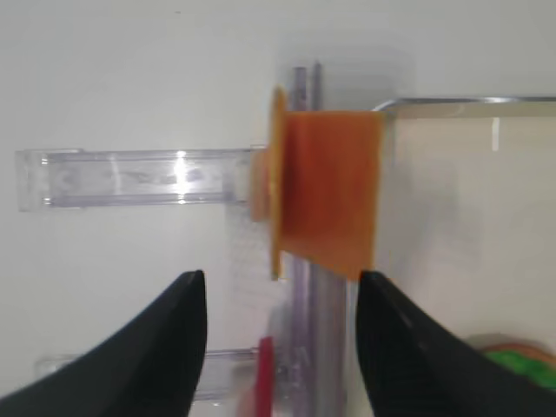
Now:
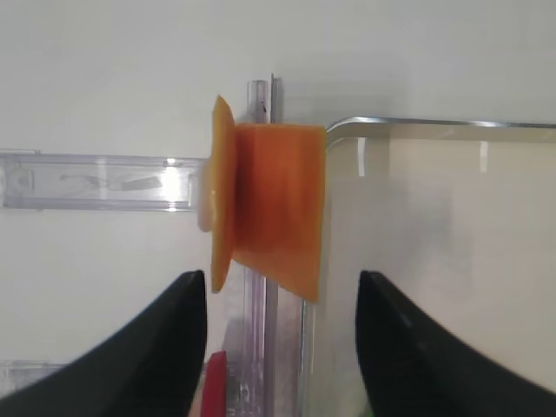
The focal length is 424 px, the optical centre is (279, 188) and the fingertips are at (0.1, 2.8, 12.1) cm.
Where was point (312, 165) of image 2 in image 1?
[368, 150]
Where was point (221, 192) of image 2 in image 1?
[281, 182]
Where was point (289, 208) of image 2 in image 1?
[340, 194]
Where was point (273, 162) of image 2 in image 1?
[324, 149]
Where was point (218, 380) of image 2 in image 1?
[266, 365]
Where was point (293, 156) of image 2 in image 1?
[346, 143]
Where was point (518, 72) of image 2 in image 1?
out of view
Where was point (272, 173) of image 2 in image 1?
[324, 160]
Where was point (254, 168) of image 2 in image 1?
[304, 155]
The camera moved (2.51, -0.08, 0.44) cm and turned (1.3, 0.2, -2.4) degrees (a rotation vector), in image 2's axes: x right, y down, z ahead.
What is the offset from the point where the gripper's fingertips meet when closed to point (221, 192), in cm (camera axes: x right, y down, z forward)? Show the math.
Same point in image 1: (281, 182)
Lens distortion: small
Corrected for the turn = (281, 182) rotated by (-1.3, -0.2, 2.4) degrees = (280, 192)
Parallax in x = 280 − 221 = 59 px
Pixels from centre = 280 − 279 = 1 px
Depth = (focal length × move right − pixels from centre × move ahead) ÷ parallax = (424 × 2.51 − 1 × 0.44) ÷ 59 = (1064.24 − 0.44) ÷ 59 = 1063.8 ÷ 59 = 18.0 cm
Right of the camera = (x − centre x) × depth ÷ focal length = (221 − 279) × 18.0 ÷ 424 = -2.5 cm
Down from the camera = (y − centre y) × depth ÷ focal length = (192 − 188) × 18.0 ÷ 424 = 0.2 cm
From the fingertips = (right, down, depth) − fingertips = (-2.5, 0.2, 18.0) − (0.1, 2.8, 12.1) = (-2.6, -2.6, 5.9) cm
Between the fingers? no
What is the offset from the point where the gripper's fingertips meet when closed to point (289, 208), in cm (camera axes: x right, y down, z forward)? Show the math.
Same point in image 1: (340, 194)
Lens distortion: small
Corrected for the turn = (340, 194) rotated by (-1.3, -0.2, 2.4) degrees = (338, 206)
Parallax in x = 338 − 289 = 49 px
Pixels from centre = 338 − 279 = 59 px
Depth = (focal length × move right − pixels from centre × move ahead) ÷ parallax = (424 × 2.51 − 59 × 0.44) ÷ 49 = (1064.24 − 25.96) ÷ 49 = 1038.28 ÷ 49 = 21.2 cm
Right of the camera = (x − centre x) × depth ÷ focal length = (289 − 279) × 21.2 ÷ 424 = 0.5 cm
Down from the camera = (y − centre y) × depth ÷ focal length = (208 − 188) × 21.2 ÷ 424 = 1.0 cm
From the fingertips = (right, down, depth) − fingertips = (0.5, 1.0, 21.2) − (0.1, 2.8, 12.1) = (0.4, -1.8, 9.1) cm
Between the fingers? no
